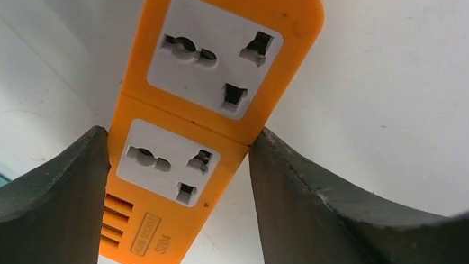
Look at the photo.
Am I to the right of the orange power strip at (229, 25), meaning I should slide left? No.
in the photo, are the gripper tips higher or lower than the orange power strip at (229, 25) Lower.
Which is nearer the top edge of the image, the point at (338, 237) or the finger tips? The finger tips.
